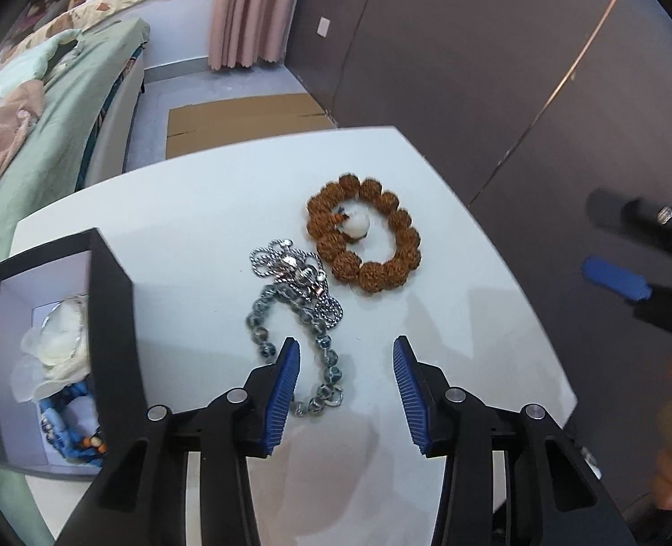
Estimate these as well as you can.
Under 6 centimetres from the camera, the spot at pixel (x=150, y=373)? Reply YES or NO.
NO

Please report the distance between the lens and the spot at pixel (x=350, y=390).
~15.1 centimetres

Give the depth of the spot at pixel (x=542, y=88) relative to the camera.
~34.0 centimetres

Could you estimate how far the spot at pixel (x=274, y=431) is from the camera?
~6.8 centimetres

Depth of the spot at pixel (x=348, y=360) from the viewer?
~15.9 centimetres

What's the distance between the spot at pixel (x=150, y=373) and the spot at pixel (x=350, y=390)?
~11.8 centimetres

